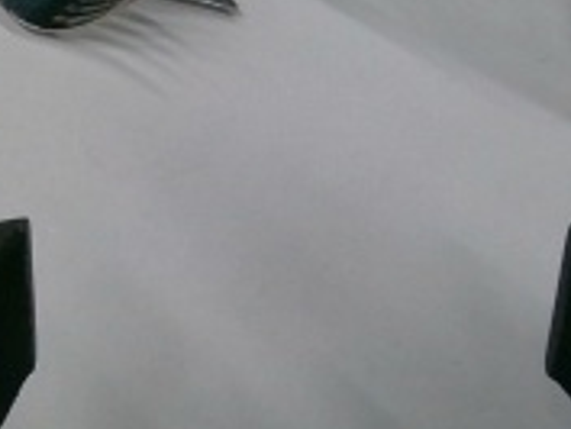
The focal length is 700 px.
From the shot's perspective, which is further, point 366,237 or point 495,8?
point 495,8

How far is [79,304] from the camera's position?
0.475 ft

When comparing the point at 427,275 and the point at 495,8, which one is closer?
the point at 427,275

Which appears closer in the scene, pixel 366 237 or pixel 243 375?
pixel 243 375

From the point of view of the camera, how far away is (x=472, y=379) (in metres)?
0.136

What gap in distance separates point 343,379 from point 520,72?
0.329 feet

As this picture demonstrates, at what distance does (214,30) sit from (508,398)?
4.96 inches

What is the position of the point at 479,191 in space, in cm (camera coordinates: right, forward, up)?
(4.3, 16.4, 0.5)

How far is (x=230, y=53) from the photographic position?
0.195m

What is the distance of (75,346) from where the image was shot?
0.456ft

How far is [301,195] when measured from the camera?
0.163m

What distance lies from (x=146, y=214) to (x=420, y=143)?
0.068 meters

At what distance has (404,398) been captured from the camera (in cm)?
13.3

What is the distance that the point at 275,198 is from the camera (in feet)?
0.534

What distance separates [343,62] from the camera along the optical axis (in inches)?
7.54

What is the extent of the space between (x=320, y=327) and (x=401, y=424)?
0.95 inches

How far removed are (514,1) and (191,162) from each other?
10.8cm

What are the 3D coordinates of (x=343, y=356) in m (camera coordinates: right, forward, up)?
(0.011, 0.138, -0.028)

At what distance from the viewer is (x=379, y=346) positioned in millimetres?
139

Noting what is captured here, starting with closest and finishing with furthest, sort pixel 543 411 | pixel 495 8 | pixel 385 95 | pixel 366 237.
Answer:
pixel 543 411 < pixel 366 237 < pixel 385 95 < pixel 495 8

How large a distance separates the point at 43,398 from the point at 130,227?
0.043 m

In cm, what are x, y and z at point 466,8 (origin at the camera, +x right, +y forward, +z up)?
(5.1, 20.6, 5.9)

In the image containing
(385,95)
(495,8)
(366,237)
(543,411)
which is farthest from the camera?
(495,8)
